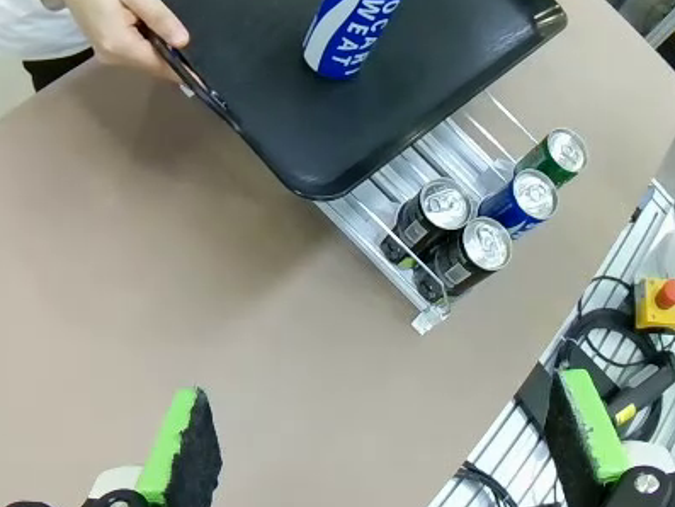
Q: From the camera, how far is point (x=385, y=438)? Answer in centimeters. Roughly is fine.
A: It's roughly 59 centimeters from the lens.
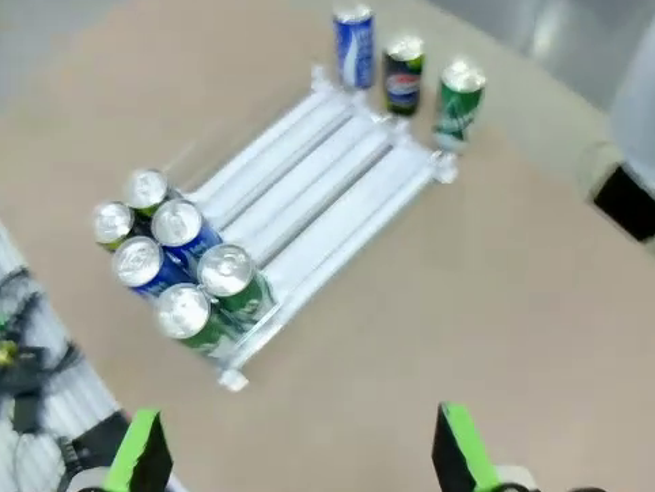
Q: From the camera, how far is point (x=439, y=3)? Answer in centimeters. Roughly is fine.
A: It's roughly 199 centimeters from the lens.
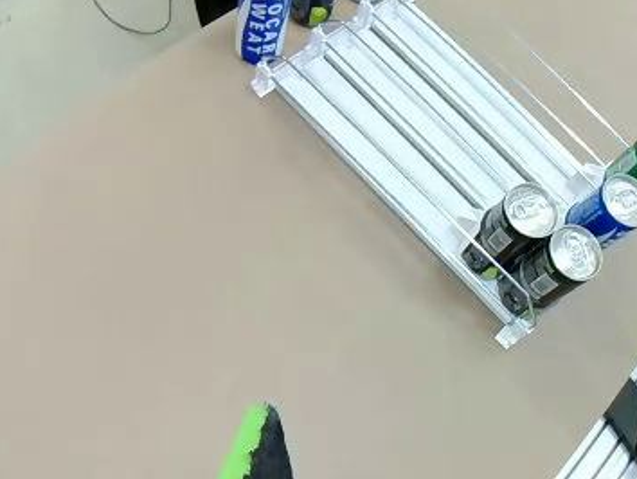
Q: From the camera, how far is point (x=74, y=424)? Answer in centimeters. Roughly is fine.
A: It's roughly 53 centimeters from the lens.
